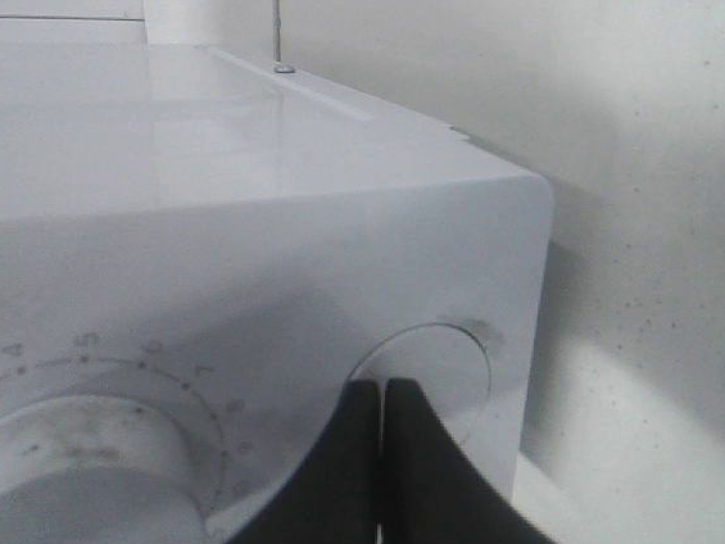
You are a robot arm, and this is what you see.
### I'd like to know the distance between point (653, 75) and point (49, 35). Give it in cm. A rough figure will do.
74

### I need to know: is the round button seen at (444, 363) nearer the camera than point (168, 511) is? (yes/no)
no

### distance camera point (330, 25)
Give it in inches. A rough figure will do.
11

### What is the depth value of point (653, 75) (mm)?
120

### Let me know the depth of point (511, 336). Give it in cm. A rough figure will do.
13

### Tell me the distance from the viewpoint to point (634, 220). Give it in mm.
129

